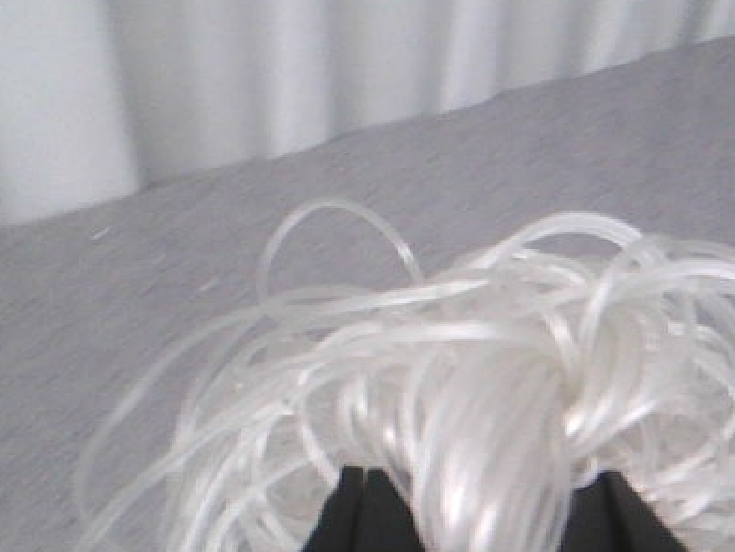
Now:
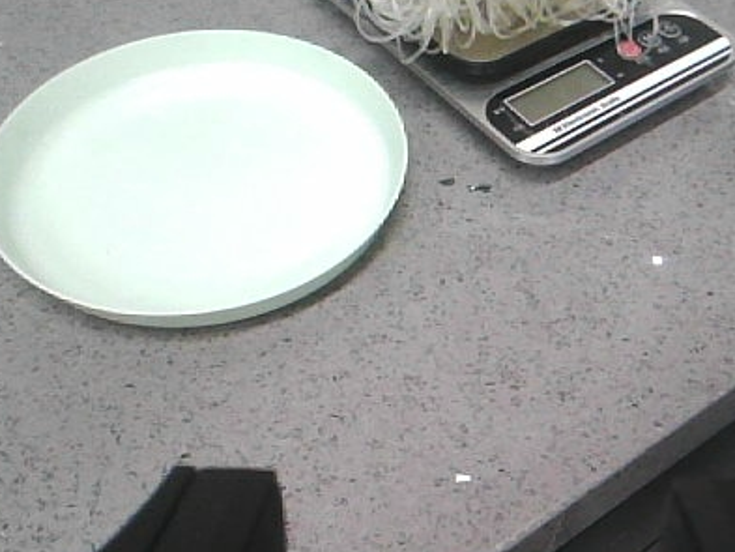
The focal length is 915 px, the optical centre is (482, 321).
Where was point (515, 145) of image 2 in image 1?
out of view
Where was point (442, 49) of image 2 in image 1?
out of view
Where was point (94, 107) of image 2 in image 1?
out of view
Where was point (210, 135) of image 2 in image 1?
out of view
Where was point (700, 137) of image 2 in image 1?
out of view
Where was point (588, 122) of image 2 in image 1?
out of view
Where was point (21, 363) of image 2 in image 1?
out of view
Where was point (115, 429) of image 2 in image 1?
out of view
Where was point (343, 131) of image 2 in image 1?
out of view
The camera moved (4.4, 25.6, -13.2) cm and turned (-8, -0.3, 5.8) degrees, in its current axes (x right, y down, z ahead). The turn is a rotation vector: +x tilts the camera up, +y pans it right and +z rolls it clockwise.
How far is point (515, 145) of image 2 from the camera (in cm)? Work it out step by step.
In image 1: out of view, so can't triangulate
Estimated depth ≈ 41.7 cm
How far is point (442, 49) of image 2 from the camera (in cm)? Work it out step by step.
In image 1: out of view, so can't triangulate
Estimated depth ≈ 43.5 cm
